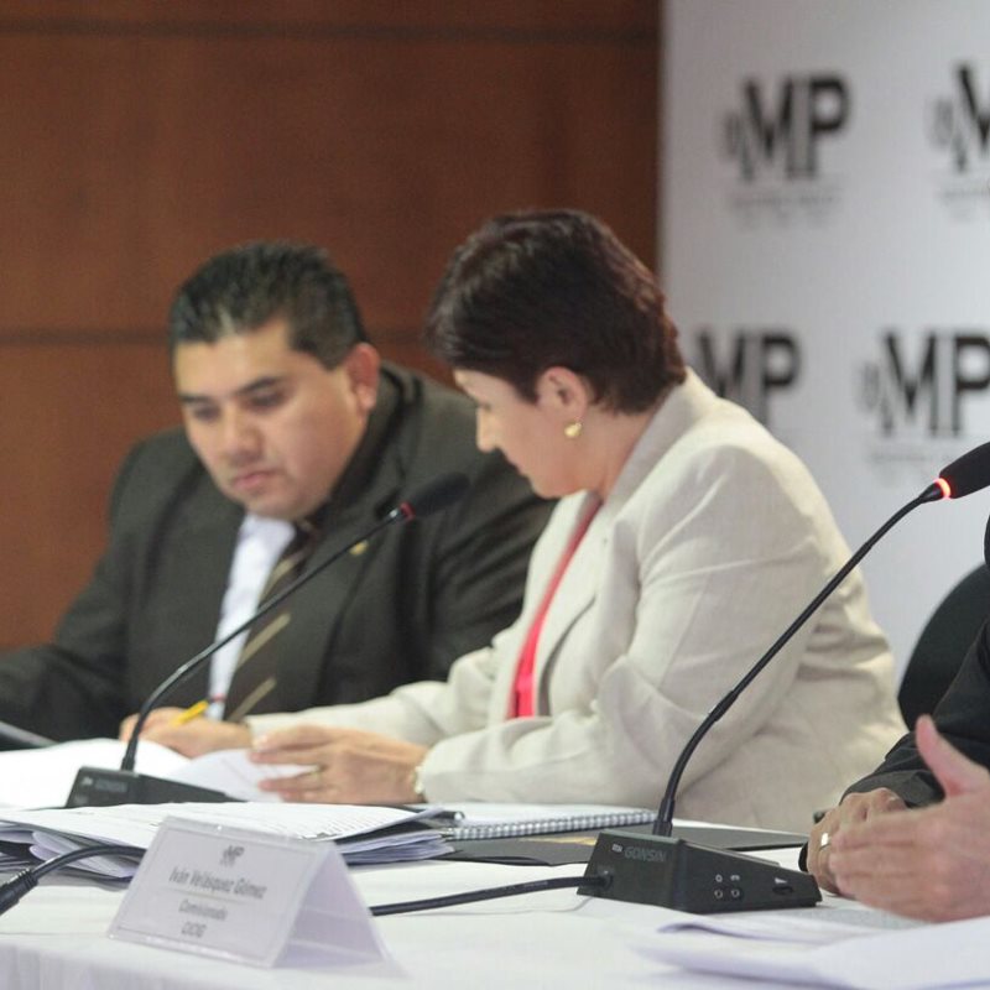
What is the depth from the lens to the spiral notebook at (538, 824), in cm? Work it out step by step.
Edges: (449, 828), (655, 814)
True size parallel to the image plane ≈ 13.8 cm
Size in pixels = √((655 − 449)² + (828 − 814)²) = 206 px
Focal length ≈ 6490 px
Depth = focal length × true size ÷ size in pixels = 6490 × 13.8 ÷ 206 = 434.8 cm
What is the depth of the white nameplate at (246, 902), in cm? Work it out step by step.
Edges: (117, 910), (386, 954)
True size parallel to the image plane ≈ 16.1 cm
Size in pixels = √((386 − 117)² + (954 − 910)²) = 273 px
Depth = focal length × true size ÷ size in pixels = 6490 × 16.1 ÷ 273 = 382.7 cm
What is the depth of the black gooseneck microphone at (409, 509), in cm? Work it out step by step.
Edges: (437, 478), (139, 804)
True size parallel to the image plane ≈ 30.4 cm
Size in pixels = √((437 − 139)² + (804 − 478)²) = 442 px
Depth = focal length × true size ÷ size in pixels = 6490 × 30.4 ÷ 442 = 446.4 cm
